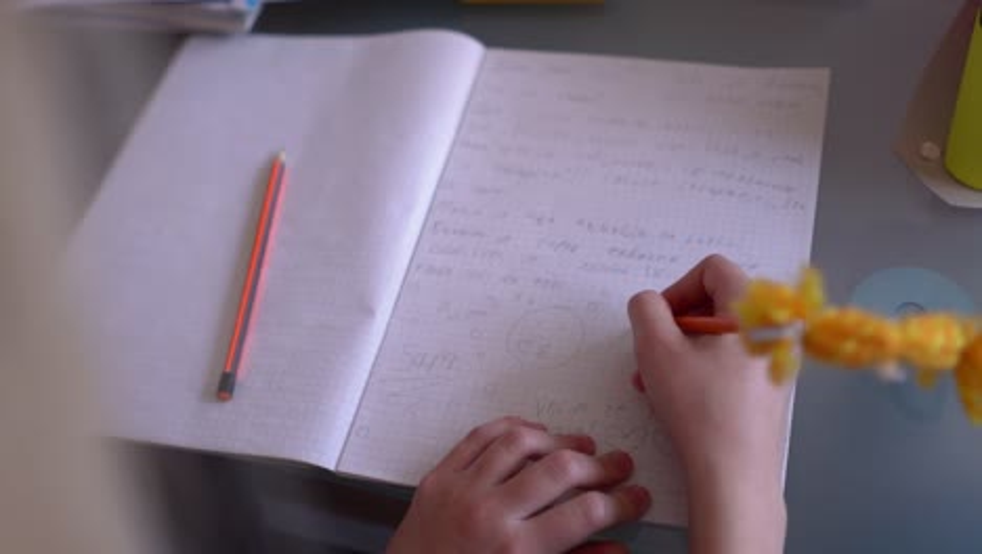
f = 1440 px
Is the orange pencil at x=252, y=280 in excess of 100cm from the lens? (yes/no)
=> No
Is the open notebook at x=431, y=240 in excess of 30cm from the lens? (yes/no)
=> Yes
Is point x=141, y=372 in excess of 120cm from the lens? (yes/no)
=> No
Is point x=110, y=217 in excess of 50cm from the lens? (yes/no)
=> Yes
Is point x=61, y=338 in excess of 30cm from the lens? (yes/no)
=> Yes
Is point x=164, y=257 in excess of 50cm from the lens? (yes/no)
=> Yes
